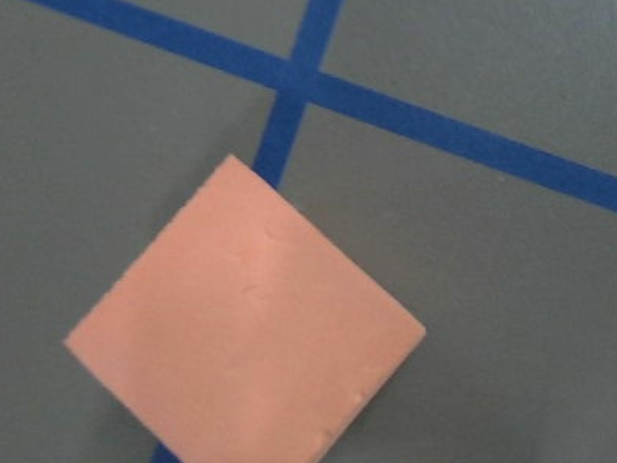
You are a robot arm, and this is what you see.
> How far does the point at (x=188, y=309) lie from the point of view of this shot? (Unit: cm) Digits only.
17.3
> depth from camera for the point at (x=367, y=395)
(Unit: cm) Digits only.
16.7
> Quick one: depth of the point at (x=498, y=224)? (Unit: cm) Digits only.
21.8
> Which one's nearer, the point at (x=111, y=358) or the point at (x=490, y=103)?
point at (x=111, y=358)
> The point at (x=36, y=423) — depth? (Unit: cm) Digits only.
24.0
